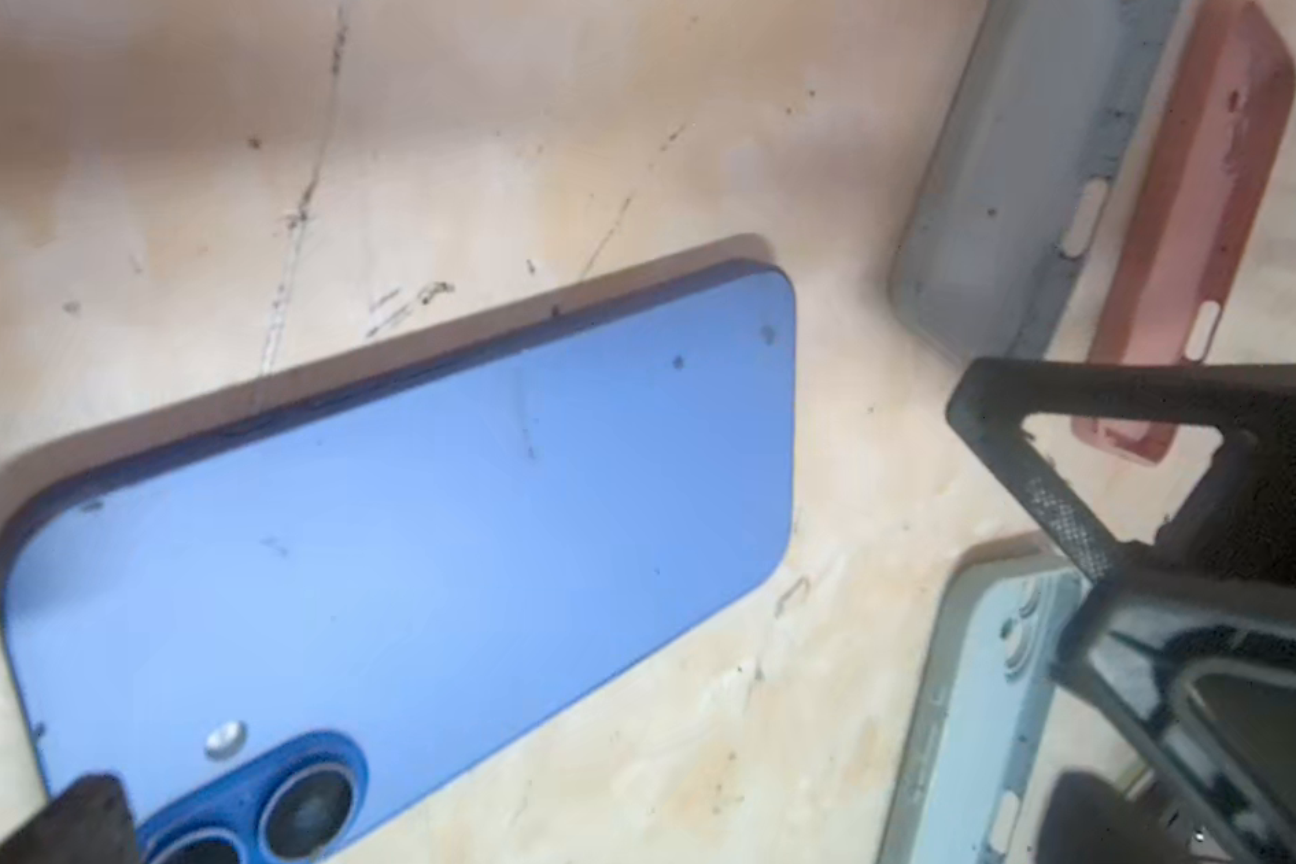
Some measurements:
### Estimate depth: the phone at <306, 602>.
Around 5.5 inches

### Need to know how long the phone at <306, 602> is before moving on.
Around 5.7 inches

